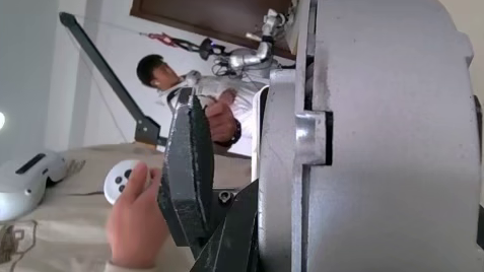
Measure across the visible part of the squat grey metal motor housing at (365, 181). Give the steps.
Physical size ≈ 3.5 cm
Endpoints: (260, 181), (480, 181)
Size in pixels = 480 - 260 = 220 px
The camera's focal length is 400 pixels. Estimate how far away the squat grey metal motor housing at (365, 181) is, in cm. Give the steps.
Distance = focal length · physical size / size in pixels = 400 · 3.5 / 220 = 6.4 cm
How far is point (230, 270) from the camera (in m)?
0.065
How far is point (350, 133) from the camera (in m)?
0.061
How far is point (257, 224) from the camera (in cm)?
7.5
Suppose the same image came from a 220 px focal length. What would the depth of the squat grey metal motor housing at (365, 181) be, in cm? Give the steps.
Distance = focal length · physical size / size in pixels = 220 · 3.5 / 220 = 3.5 cm
